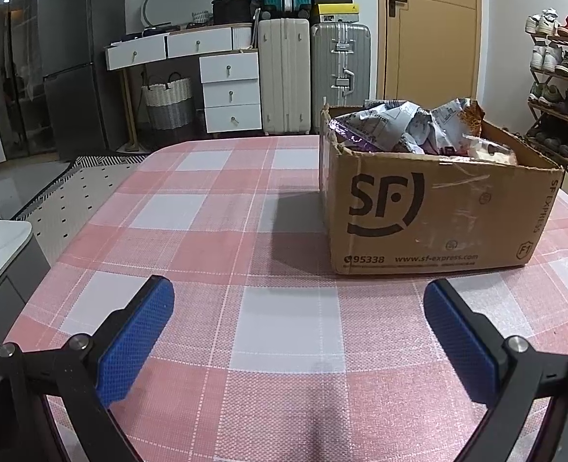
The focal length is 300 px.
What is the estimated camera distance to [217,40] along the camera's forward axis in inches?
57.58

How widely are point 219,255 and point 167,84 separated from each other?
5.610ft

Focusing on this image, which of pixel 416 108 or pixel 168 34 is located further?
pixel 168 34

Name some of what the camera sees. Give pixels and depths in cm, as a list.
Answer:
- grey fridge (78, 57): 139.7 cm
- table stand suitcases (287, 76): 159.0 cm
- pink checked tablecloth (287, 325): 20.3 cm
- brown SF Express cardboard box (433, 218): 19.0 cm

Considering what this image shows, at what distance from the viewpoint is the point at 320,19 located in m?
1.481

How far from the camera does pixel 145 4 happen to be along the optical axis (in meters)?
1.589

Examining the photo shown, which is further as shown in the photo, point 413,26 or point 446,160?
point 413,26

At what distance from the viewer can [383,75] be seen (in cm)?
206.6

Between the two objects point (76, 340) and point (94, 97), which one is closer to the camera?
point (76, 340)

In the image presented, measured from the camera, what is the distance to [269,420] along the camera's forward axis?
5.71 inches

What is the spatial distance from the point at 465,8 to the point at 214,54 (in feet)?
7.004

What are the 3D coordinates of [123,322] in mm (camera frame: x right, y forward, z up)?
(-48, 77, -28)

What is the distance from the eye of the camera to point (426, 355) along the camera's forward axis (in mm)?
168

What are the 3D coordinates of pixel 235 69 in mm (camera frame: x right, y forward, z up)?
(-299, 1558, 935)

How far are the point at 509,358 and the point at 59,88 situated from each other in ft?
7.940

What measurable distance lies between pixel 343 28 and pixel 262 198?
1.568 meters

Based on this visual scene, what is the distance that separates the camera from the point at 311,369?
0.173m

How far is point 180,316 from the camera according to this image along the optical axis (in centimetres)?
20.9
